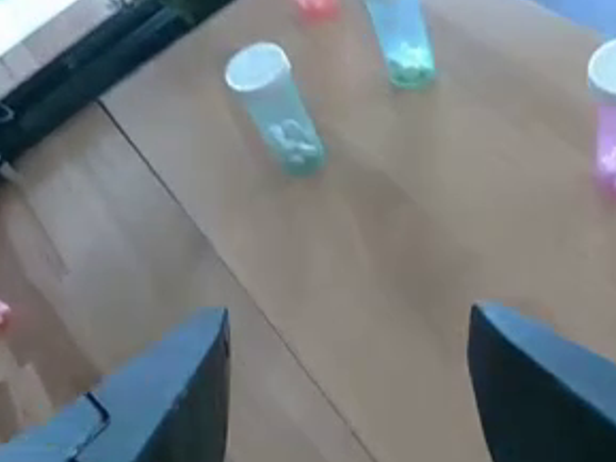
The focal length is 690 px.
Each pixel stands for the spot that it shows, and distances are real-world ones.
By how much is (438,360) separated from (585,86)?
14.1 centimetres

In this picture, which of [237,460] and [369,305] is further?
[237,460]

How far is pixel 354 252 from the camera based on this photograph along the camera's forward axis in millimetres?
292

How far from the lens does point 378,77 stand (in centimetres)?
34.4

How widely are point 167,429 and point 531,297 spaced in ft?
0.69

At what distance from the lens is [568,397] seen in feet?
0.25

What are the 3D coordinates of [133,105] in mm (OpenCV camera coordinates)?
(-101, -73, 395)

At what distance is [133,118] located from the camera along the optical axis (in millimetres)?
389

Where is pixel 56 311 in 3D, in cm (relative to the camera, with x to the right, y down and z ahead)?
(-19.3, 6.2, 52.8)

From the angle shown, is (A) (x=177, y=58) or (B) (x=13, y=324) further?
(B) (x=13, y=324)

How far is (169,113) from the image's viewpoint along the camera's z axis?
1.249ft

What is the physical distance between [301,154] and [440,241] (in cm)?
7.8

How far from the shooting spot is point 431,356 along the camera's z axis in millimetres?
255

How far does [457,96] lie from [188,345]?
10.19 inches

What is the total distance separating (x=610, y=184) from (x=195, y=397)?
22.7 cm

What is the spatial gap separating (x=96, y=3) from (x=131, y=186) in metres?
0.29

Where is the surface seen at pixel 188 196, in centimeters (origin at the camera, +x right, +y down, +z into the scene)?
(-5.9, -1.7, 34.0)

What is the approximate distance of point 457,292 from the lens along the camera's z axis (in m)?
0.27

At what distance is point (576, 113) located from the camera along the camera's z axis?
293 millimetres

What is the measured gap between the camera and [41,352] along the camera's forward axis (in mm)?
511

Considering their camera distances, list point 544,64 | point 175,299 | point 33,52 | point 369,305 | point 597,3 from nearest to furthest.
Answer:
point 369,305, point 544,64, point 175,299, point 33,52, point 597,3

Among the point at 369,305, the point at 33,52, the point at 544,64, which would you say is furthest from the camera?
the point at 33,52
